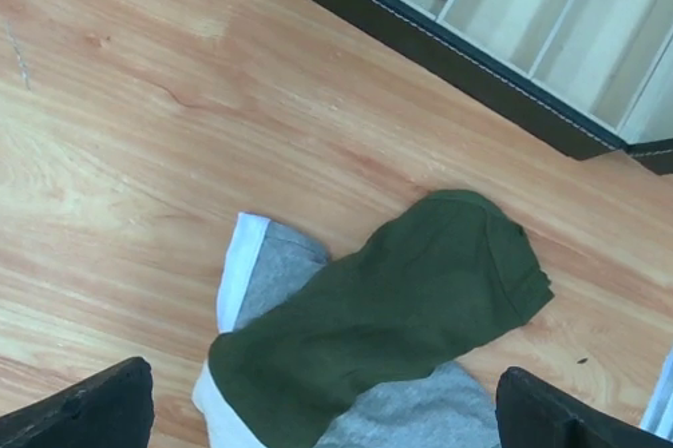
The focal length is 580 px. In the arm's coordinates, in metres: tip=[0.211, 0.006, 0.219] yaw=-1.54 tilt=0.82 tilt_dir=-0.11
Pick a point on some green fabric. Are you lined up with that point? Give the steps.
Green fabric: at (440, 286)
Spot straight below the gripper: (295, 317)
Offset right in the image ~ 0.085 m
Offset up in the image ~ 0.015 m
Image right, in the arm's axes = (cos(yaw), sin(yaw)) = (cos(-1.54), sin(-1.54)) = (0.031, -1.000)
Image up, in the arm's axes = (-sin(yaw), cos(yaw)) = (1.000, 0.031)
Move = offset right * image right + offset up * image up = 0.085 * (0.031, -1.000) + 0.015 * (1.000, 0.031) = (0.018, -0.085) m
Target = tip + move = (0.211, 0.006) + (0.018, -0.085) = (0.229, -0.079) m
Length of the move = sqrt(0.018**2 + (-0.085)**2) = 0.087 m
Lined up (within 0.02 m)? 0.087 >= 0.02, so no
